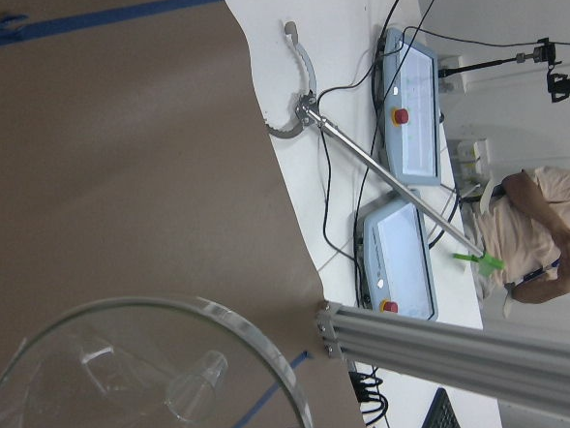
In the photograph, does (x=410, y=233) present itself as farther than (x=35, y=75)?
Yes

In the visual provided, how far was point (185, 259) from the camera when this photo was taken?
16.07 inches

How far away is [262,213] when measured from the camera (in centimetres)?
48.2

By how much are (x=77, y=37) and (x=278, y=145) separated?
0.358 metres

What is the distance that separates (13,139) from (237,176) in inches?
8.06

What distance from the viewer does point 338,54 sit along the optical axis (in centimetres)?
76.9

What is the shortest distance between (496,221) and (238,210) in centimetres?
159.3

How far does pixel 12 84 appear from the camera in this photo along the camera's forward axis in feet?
0.986

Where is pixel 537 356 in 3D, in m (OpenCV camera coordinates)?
(0.219, 0.124, 0.392)

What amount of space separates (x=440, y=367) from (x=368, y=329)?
3.29 inches

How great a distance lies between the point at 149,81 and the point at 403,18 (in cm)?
72.5

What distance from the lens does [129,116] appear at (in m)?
0.365

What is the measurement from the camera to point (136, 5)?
1.209 feet

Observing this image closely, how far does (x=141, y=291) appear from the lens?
37.6 cm

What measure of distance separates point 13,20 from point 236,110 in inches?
8.07

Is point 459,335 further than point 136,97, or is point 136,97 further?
point 459,335

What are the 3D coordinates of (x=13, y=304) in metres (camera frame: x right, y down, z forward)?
(-0.185, 0.061, 0.302)

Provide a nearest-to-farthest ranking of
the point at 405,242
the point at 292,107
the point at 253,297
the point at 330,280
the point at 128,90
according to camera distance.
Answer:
the point at 128,90
the point at 253,297
the point at 292,107
the point at 330,280
the point at 405,242

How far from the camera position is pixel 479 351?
0.424m

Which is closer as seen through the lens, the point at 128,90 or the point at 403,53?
the point at 128,90

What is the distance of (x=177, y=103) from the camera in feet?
1.311

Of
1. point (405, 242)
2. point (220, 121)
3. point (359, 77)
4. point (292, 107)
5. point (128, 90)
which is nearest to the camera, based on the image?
point (128, 90)

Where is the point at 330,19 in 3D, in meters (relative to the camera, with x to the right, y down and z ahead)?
(0.076, -0.323, 0.752)
